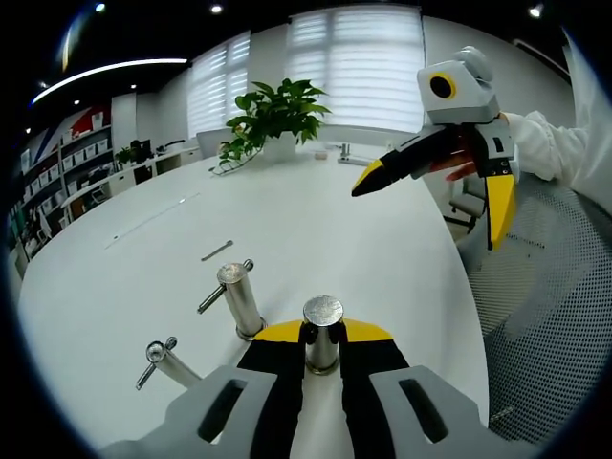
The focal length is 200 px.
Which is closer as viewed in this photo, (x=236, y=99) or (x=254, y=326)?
(x=254, y=326)

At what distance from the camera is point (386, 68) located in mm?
1601

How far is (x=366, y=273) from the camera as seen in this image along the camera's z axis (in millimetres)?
214

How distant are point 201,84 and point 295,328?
4258 mm

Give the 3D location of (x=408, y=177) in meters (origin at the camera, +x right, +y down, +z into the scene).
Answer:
(0.309, -0.194, 0.636)

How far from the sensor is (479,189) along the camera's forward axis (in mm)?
1464

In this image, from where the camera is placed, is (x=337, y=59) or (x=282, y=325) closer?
(x=282, y=325)

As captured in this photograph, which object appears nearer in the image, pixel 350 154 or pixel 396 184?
pixel 396 184

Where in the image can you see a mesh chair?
[545, 316]

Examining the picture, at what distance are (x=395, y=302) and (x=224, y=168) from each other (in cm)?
74.8

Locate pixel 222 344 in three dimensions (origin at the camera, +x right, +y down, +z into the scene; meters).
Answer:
(-0.078, 0.089, 0.131)

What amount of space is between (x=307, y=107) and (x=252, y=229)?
1.873 feet

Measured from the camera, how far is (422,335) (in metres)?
0.142

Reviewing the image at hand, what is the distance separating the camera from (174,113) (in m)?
2.972

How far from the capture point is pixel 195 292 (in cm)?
17.7

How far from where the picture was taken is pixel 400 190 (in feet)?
1.604

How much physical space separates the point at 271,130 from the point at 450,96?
646 millimetres

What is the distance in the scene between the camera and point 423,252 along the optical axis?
24.9 cm
